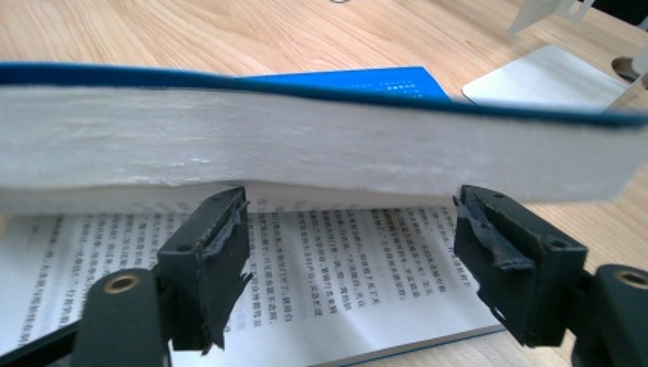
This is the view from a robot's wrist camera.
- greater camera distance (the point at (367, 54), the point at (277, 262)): the point at (367, 54)
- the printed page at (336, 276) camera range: 17.1 centimeters
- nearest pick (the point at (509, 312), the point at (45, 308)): the point at (509, 312)
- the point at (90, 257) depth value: 16.6 centimeters
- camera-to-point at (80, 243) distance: 17.0 centimeters
